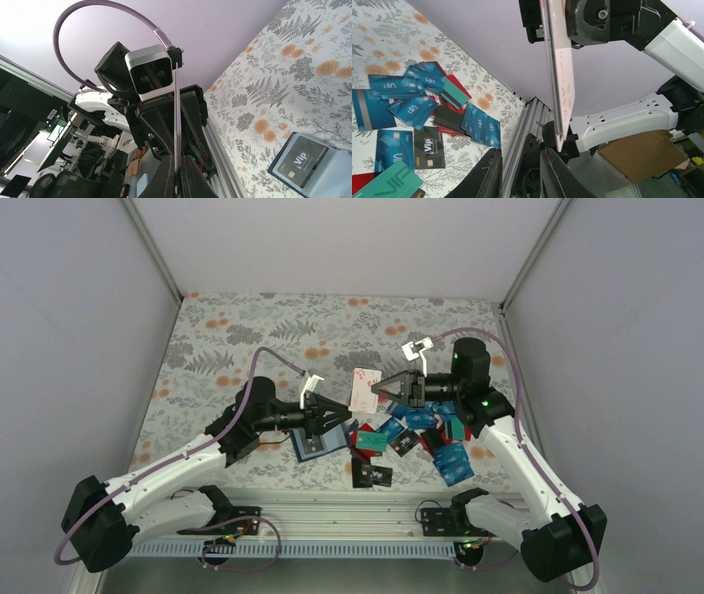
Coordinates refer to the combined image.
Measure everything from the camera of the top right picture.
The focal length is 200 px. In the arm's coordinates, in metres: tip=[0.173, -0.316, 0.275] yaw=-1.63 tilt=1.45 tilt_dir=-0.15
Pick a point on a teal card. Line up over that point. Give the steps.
Teal card: pixel (388, 184)
Going straight down, the gripper lands at: (521, 159)
Error right in the picture ≈ -0.037 m
Error up in the picture ≈ 0.094 m (as if seen from straight overhead; perspective puts the point's pixel below the landing spot)
Picture right, in the arm's axes = (cos(yaw), sin(yaw)) = (cos(-1.63), sin(-1.63)) = (-0.059, -0.998)
Picture up, in the arm's axes = (-sin(yaw), cos(yaw)) = (0.998, -0.059)
Move = error right * picture right + error up * picture up = -0.037 * (-0.059, -0.998) + 0.094 * (0.998, -0.059) = (0.096, 0.031) m
Target = tip + move = (0.173, -0.316) + (0.096, 0.031) = (0.269, -0.285) m
Distance to move = sqrt(0.096^2 + 0.031^2) = 0.101 m
Lined up before moving (within 0.02 m)? 0.101 >= 0.02, so no
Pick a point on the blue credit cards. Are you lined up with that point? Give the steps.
Blue credit cards: pixel (397, 85)
Going straight down, the gripper lands at: (521, 159)
Error right in the picture ≈ -0.118 m
Error up in the picture ≈ 0.270 m
Picture right, in the arm's axes = (cos(yaw), sin(yaw)) = (cos(-1.63), sin(-1.63)) = (-0.059, -0.998)
Picture up, in the arm's axes = (-sin(yaw), cos(yaw)) = (0.998, -0.059)
Move = error right * picture right + error up * picture up = -0.118 * (-0.059, -0.998) + 0.270 * (0.998, -0.059) = (0.276, 0.102) m
Target = tip + move = (0.173, -0.316) + (0.276, 0.102) = (0.449, -0.214) m
Distance to move = sqrt(0.276^2 + 0.102^2) = 0.294 m
Lined up (within 0.02 m)? 0.294 >= 0.02, so no
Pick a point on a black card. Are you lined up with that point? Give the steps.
Black card: pixel (429, 148)
Going straight down, the gripper lands at: (521, 159)
Error right in the picture ≈ -0.006 m
Error up in the picture ≈ 0.175 m
Picture right, in the arm's axes = (cos(yaw), sin(yaw)) = (cos(-1.63), sin(-1.63)) = (-0.059, -0.998)
Picture up, in the arm's axes = (-sin(yaw), cos(yaw)) = (0.998, -0.059)
Move = error right * picture right + error up * picture up = -0.006 * (-0.059, -0.998) + 0.175 * (0.998, -0.059) = (0.175, -0.004) m
Target = tip + move = (0.173, -0.316) + (0.175, -0.004) = (0.348, -0.320) m
Distance to move = sqrt(0.175^2 + (-0.004)^2) = 0.175 m
Lined up (within 0.02 m)? 0.175 >= 0.02, so no
